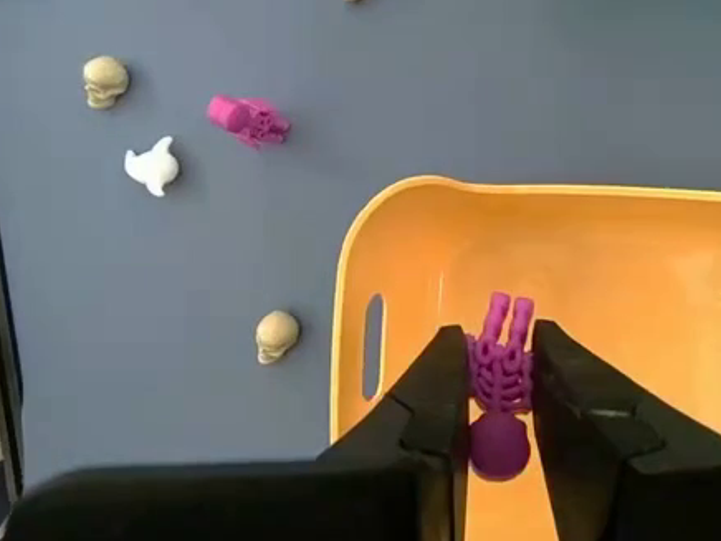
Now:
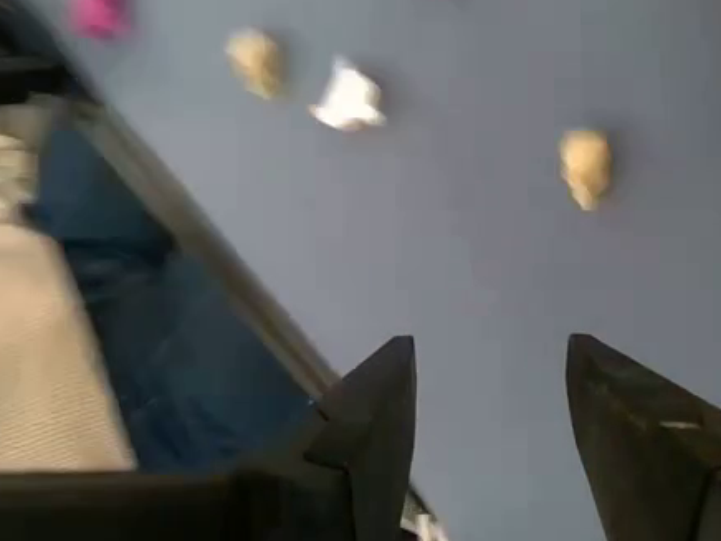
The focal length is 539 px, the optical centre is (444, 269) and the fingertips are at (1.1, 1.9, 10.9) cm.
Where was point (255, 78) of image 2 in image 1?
[90, 91]
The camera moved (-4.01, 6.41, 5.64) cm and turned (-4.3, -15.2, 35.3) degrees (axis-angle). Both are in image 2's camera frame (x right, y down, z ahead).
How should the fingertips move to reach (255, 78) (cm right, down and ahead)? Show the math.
Same point in image 1: (90, 91)
Lens distortion: small
With the camera's turn undone = (90, 91) rotated by (4.3, 15.2, -35.3) degrees = (216, 246)
Shift in y = 246 - 78 = 168 px
Pixels from centre = 246 - 269 = -23 px
Depth = (focal length × move down - pixels from centre × move ahead) / shift = (539 × 6.41 - (-23) × 5.64) / 168 = (3454.99 - (-129.72)) / 168 = 3584.71 / 168 = 21.3 cm
Right of the camera = (x - centre x) × depth / focal length = (255 - 444) × 21.3 / 539 = -7.5 cm
Down from the camera = (y - centre y) × depth / focal length = (78 - 269) × 21.3 / 539 = -7.5 cm
From the fingertips = (right, down, depth) - fingertips = (-7.5, -7.5, 21.3) - (1.1, 1.9, 10.9) = (-8.6, -9.4, 10.4) cm
Would the fingertips close on that exact spot? no
